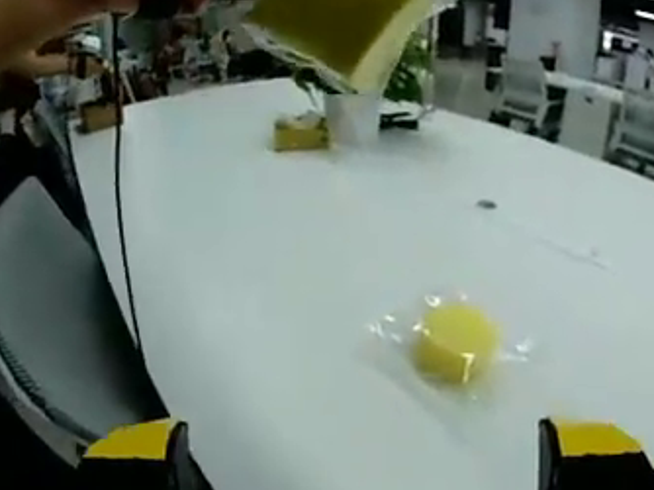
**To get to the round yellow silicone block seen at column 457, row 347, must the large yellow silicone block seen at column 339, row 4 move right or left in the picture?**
Right.

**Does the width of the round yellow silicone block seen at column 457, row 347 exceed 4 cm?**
Yep.

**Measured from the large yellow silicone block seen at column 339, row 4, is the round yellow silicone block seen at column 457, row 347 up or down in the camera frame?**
Down.

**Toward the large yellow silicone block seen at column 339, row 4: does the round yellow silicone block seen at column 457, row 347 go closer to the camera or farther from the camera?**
Closer.

